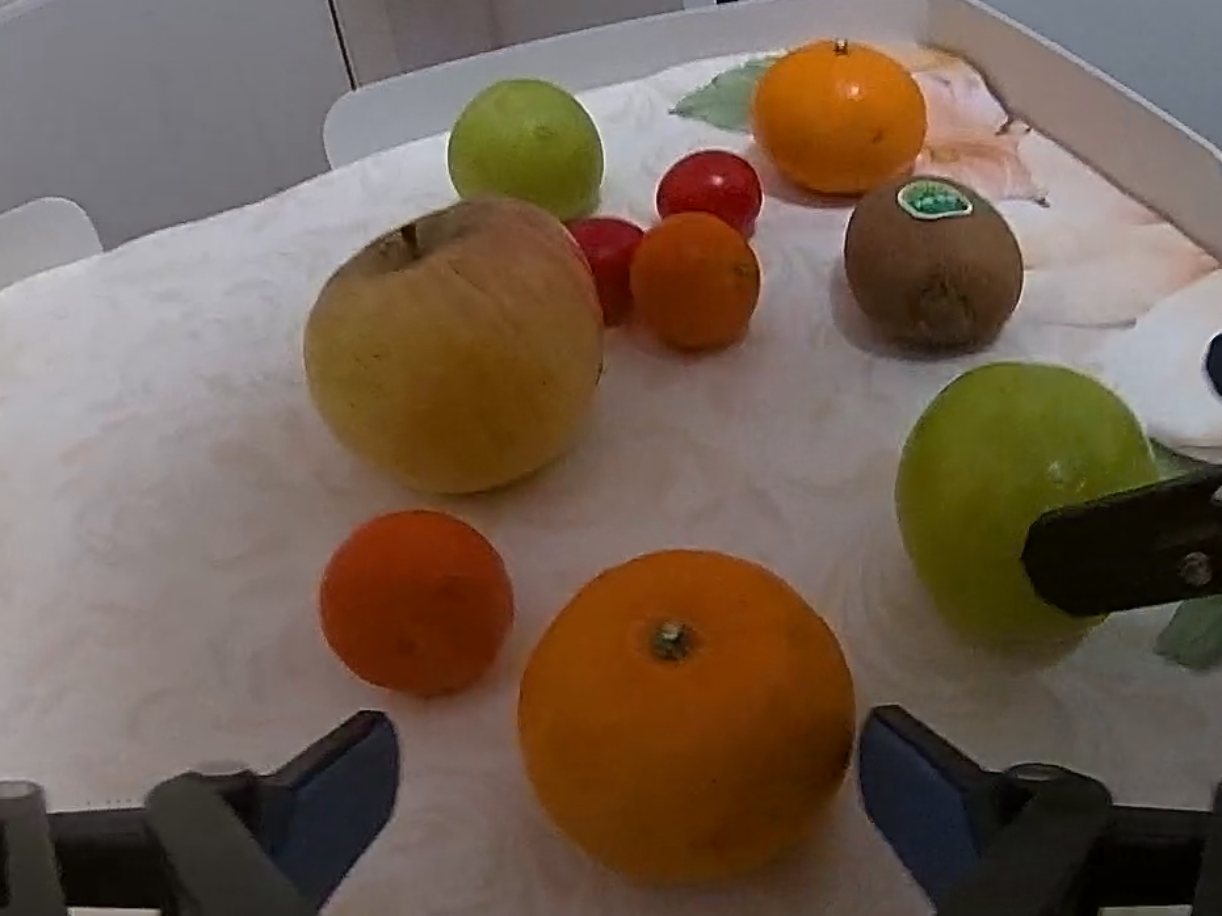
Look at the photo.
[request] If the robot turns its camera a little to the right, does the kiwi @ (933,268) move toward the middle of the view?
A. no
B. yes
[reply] B
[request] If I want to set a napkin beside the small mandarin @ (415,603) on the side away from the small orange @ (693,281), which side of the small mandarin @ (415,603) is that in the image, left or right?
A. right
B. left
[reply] B
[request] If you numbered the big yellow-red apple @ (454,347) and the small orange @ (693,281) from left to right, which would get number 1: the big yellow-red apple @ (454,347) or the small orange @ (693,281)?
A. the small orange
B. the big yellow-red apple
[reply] B
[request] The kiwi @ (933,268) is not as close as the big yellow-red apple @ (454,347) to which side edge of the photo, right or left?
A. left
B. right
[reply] A
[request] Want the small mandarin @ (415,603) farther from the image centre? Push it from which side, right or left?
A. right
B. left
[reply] A
